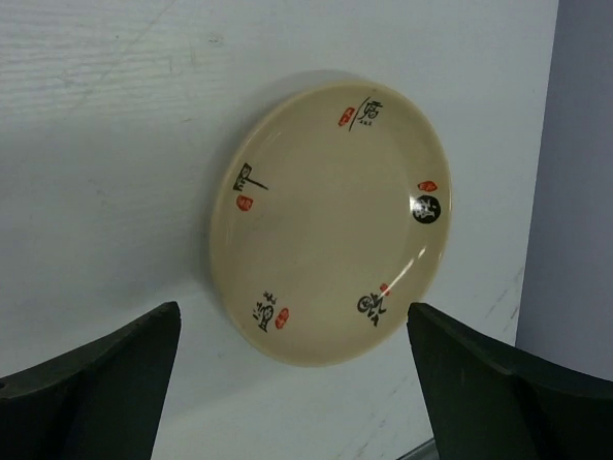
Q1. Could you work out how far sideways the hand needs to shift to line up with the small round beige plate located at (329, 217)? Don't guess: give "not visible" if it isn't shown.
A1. 0.02 m right

